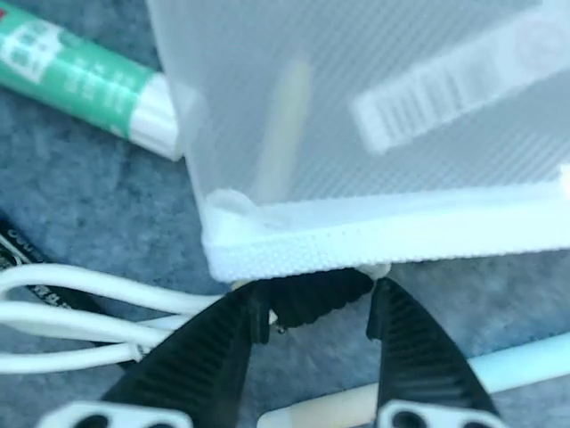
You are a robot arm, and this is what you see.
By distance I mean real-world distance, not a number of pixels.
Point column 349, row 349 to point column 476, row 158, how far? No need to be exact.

My estimate is 3 inches.

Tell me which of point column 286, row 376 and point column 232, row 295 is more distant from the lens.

That would be point column 286, row 376.

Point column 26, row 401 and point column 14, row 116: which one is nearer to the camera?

Point column 14, row 116, by the look of it.

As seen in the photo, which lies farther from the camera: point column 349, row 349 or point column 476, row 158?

Probably point column 349, row 349.

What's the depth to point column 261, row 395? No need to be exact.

About 6 inches.

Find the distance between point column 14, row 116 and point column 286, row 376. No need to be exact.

That's roughly 5 inches.

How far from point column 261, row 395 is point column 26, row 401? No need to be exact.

Looks like 4 inches.

